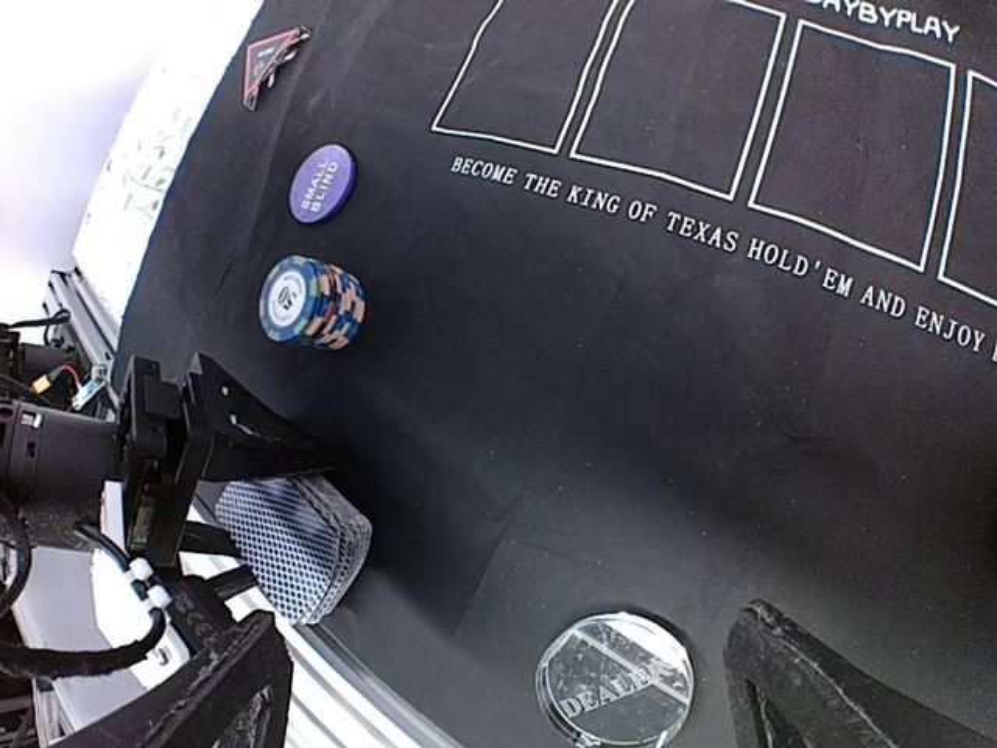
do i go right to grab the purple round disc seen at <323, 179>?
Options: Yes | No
No

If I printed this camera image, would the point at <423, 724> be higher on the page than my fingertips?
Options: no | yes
no

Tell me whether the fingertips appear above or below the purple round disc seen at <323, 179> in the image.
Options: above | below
below

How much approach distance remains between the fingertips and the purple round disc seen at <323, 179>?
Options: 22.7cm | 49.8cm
22.7cm

